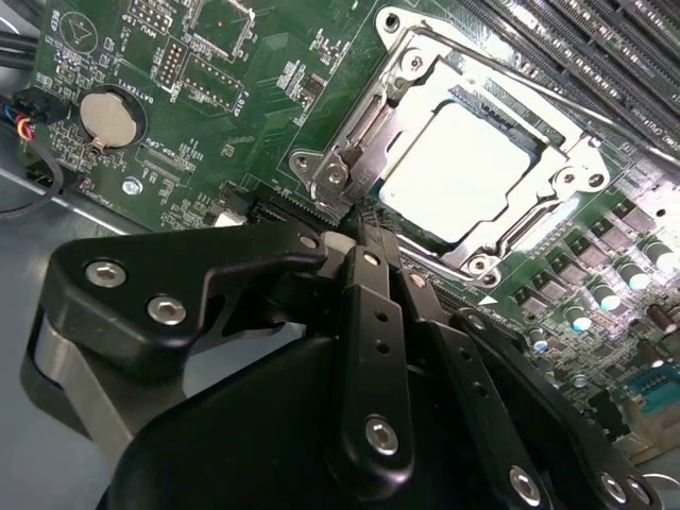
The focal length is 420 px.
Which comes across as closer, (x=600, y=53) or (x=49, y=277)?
(x=49, y=277)

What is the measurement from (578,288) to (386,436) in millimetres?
154

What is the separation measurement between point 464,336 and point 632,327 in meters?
0.140

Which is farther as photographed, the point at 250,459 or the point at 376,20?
the point at 376,20

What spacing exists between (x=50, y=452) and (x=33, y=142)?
8.05 inches

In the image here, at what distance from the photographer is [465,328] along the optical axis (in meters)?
0.114

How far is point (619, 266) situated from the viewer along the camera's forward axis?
17.4 centimetres

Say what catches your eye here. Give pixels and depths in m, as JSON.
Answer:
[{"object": "cpu cover", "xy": [564, 181], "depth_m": 0.150}, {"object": "round silver coin battery", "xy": [106, 115], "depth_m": 0.147}]

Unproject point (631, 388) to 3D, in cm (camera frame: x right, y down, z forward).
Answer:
(14.8, 6.8, 21.0)

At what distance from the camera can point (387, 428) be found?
6.4cm

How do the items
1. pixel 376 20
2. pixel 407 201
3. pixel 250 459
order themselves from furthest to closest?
pixel 407 201, pixel 376 20, pixel 250 459

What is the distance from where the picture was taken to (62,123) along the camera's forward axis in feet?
0.511

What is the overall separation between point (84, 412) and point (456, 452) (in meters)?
0.063

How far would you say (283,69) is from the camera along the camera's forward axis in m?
0.141

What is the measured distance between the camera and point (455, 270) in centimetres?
17.7

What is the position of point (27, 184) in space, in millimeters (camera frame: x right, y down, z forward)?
(-120, -27, 161)

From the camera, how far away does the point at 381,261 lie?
0.397 ft

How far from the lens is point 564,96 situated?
0.139 meters
